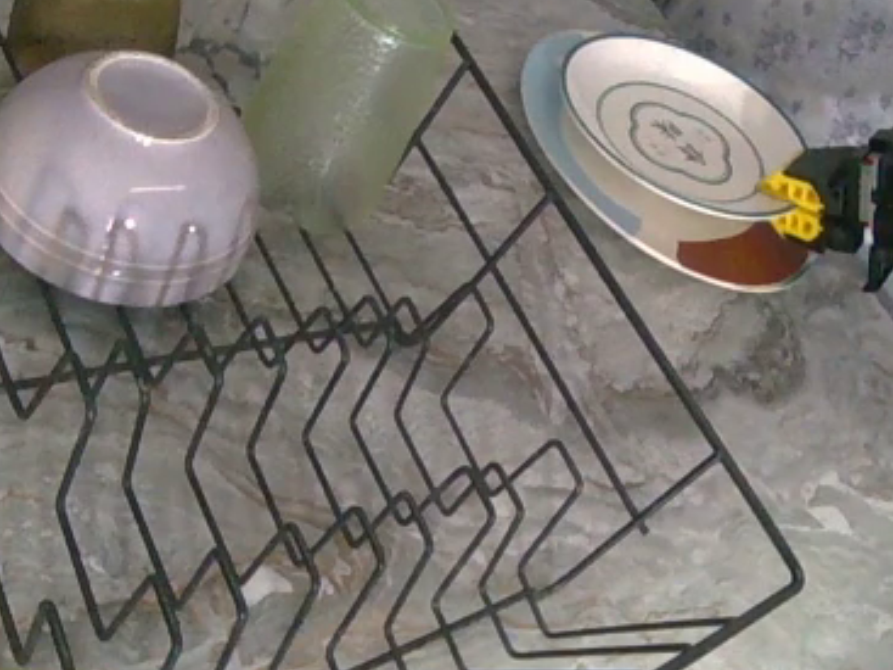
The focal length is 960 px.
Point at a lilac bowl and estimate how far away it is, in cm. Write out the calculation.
Position in the image: (115, 164)
Endpoints: (116, 52), (116, 303)
Size in pixels = 303 - 52 = 251 px
Physical size ~ 10.0 cm
Depth = focal length * physical size / size in pixels = 960 * 10.0 / 251 = 38.2 cm
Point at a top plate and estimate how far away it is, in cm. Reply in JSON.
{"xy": [689, 127], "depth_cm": 71.4}
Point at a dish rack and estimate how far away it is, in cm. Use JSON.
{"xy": [434, 607], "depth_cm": 42.0}
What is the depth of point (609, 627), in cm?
46.0
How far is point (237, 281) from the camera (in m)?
0.466
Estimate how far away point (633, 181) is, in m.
0.633
